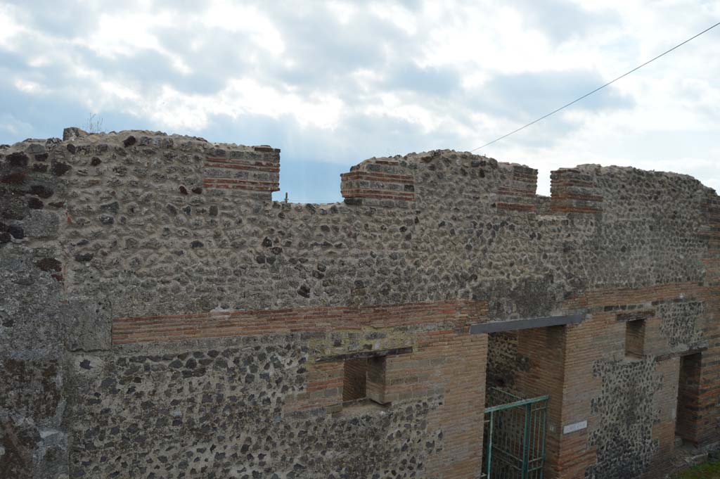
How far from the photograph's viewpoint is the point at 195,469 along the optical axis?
4.82 meters

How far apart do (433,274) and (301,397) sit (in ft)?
6.67

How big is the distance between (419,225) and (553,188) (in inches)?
111

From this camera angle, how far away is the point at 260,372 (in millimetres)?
5078

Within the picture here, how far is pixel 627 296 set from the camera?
8430 millimetres

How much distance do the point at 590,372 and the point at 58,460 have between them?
689 cm

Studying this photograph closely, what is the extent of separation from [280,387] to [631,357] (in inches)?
250

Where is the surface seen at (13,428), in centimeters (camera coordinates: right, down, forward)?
(-269, 147, 415)

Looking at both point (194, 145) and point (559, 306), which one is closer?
point (194, 145)

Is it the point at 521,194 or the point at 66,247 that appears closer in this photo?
the point at 66,247

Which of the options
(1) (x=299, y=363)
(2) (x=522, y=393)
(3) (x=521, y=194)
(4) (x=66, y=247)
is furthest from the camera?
(2) (x=522, y=393)

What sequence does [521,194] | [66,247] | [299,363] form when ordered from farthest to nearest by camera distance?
[521,194] > [299,363] > [66,247]

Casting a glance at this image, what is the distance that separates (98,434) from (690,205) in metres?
9.68

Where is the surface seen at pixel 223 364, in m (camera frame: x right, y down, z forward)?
(-1.25, 1.15, 4.90)

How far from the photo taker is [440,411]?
20.6 feet

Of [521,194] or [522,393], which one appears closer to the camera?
[521,194]

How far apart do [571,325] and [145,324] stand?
578 centimetres

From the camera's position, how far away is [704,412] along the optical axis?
10.1m

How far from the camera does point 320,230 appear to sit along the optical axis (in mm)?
5406

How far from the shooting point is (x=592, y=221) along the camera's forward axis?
7.84 meters

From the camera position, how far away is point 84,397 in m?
4.39

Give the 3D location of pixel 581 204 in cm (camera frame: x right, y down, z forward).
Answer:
(317, -50, 766)

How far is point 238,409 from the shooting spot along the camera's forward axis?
4.98 metres
